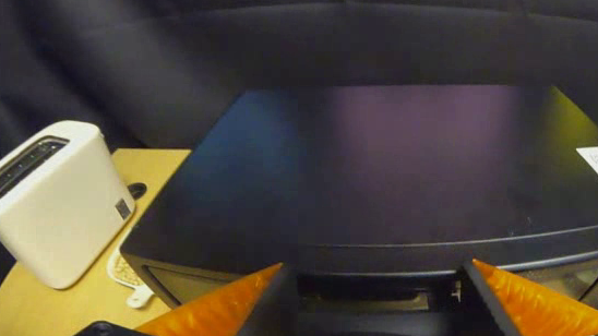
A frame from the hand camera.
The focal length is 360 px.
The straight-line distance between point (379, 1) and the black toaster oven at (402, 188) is 48.5 cm.
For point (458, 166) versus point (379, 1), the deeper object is point (379, 1).
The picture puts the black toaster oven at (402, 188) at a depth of 19.2 cm.
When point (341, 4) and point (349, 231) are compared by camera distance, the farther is point (341, 4).
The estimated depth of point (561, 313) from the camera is 8.3 cm.
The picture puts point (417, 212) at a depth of 17.4 cm.
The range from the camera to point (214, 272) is 16.2 cm.
